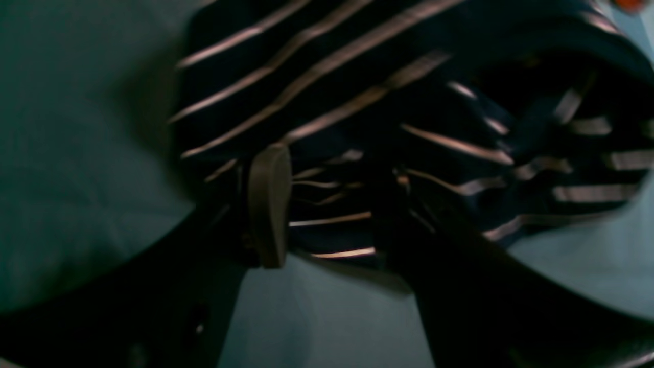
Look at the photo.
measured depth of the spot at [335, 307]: 203 mm
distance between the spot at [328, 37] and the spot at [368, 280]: 167 mm
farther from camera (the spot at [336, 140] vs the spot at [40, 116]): the spot at [40, 116]
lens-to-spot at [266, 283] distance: 203 mm
